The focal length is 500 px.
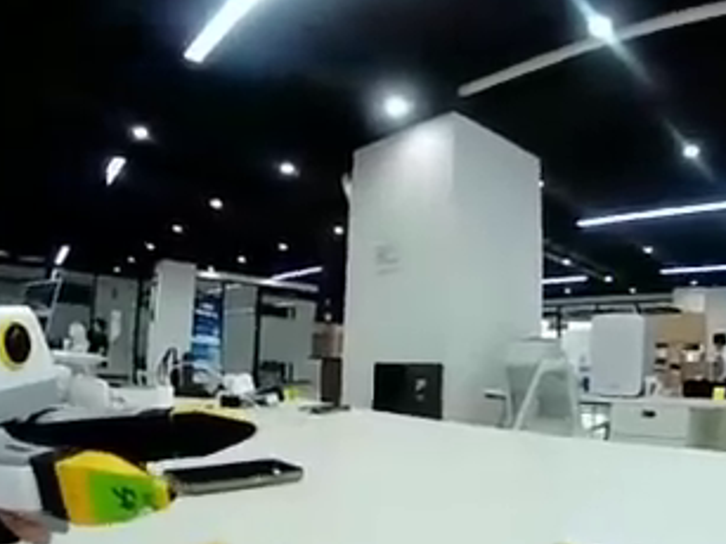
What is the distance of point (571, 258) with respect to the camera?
506.7cm

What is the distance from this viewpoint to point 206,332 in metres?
5.180

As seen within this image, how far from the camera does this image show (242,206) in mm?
5151

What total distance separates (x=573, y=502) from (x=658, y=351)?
2223 mm

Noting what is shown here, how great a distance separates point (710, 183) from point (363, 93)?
3.355 meters

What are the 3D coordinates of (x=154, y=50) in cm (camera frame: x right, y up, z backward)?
(-131.9, 143.4, -276.5)

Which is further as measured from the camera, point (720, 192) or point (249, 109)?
point (720, 192)

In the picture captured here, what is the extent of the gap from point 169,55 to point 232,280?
299.2 cm

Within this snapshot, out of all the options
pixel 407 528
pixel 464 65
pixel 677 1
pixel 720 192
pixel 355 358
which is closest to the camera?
pixel 407 528

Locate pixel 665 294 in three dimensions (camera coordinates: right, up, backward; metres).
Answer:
(3.435, -0.184, -4.934)

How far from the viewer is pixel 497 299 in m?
3.207

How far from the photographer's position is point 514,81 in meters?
3.064

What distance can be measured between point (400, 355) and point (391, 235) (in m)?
0.827

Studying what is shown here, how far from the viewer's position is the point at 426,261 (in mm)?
3118

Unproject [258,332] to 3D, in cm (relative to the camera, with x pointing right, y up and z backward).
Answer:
(-108.4, -61.8, -509.0)

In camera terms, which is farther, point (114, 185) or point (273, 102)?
point (114, 185)

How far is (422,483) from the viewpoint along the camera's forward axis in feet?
1.918

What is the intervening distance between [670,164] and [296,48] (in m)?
3.255

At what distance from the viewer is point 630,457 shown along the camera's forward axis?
2.350 ft

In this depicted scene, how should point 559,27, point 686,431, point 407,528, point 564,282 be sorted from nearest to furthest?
1. point 407,528
2. point 686,431
3. point 559,27
4. point 564,282

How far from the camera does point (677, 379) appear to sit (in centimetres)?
221.8

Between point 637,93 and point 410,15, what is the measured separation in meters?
1.692
